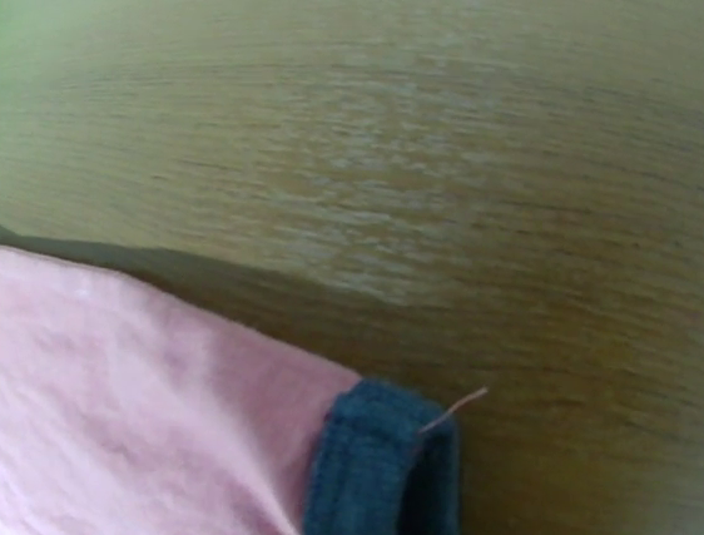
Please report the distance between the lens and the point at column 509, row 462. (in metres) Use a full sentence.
The z-distance from the camera to the point at column 509, row 462 is 0.093 metres.
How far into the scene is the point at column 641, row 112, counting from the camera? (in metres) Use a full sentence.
The point at column 641, row 112 has a depth from the camera of 0.081 metres.
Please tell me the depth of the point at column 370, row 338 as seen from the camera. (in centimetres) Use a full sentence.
From the lens, the point at column 370, row 338 is about 10.4 centimetres away.
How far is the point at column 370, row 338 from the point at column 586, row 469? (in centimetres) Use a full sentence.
The distance of the point at column 370, row 338 from the point at column 586, row 469 is about 5.0 centimetres.
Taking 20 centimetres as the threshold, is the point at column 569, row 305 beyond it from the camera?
no
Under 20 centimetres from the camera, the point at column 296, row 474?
yes
